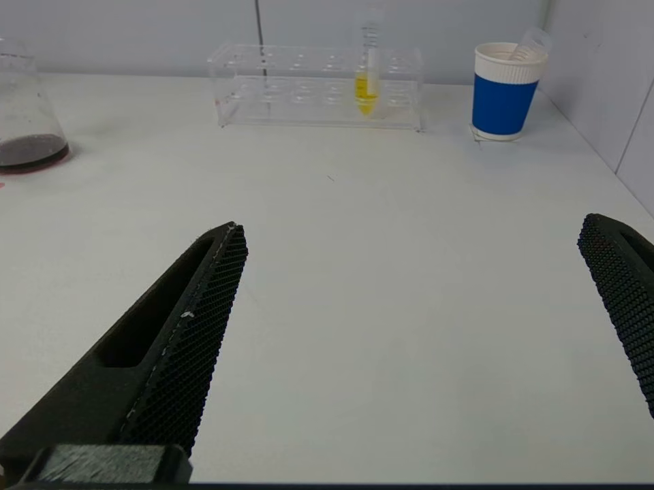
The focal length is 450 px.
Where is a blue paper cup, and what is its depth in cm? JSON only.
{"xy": [507, 77], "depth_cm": 45.6}
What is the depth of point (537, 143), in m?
0.508
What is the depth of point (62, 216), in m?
0.367
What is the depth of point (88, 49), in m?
0.644
